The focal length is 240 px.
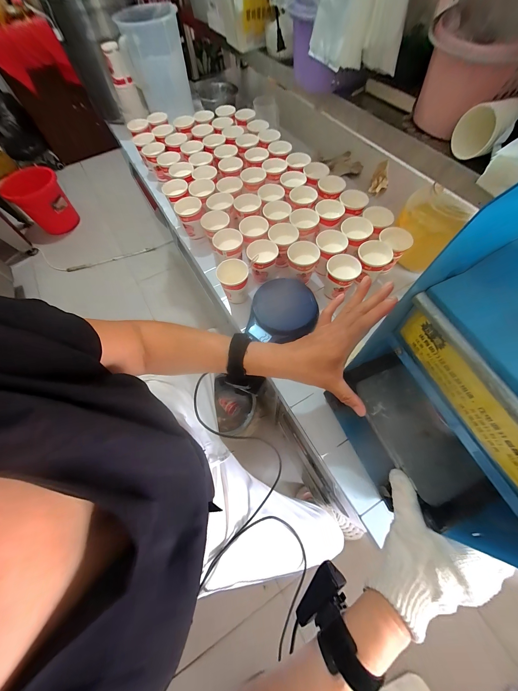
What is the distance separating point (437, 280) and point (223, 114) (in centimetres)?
99.2

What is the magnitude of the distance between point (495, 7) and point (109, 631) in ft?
2.774

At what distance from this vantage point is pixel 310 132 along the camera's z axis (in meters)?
0.832

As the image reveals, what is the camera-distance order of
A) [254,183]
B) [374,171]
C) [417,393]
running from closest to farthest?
[417,393] → [254,183] → [374,171]

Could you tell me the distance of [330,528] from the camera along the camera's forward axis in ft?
1.861

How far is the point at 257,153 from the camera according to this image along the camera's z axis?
0.702 metres

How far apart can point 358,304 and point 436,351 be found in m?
0.140

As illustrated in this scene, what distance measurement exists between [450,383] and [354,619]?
268 mm

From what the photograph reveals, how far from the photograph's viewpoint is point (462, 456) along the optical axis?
290 mm

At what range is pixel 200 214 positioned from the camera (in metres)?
0.599

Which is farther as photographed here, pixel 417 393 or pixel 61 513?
pixel 417 393

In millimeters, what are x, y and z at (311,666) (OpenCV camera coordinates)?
(55, 334, 251)

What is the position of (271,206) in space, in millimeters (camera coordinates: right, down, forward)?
(31, -345, 599)

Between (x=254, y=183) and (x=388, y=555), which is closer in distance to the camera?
(x=388, y=555)

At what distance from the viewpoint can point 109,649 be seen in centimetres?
16.8

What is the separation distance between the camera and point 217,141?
732mm

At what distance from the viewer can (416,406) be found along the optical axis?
1.045 feet

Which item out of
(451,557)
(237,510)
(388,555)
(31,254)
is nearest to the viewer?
(451,557)

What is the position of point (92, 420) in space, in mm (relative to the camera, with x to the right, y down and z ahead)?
(-136, 61, 197)

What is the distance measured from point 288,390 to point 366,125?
0.637 meters

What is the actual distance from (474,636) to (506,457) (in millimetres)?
1416

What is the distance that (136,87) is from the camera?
0.828 metres

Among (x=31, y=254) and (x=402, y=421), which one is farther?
(x=31, y=254)
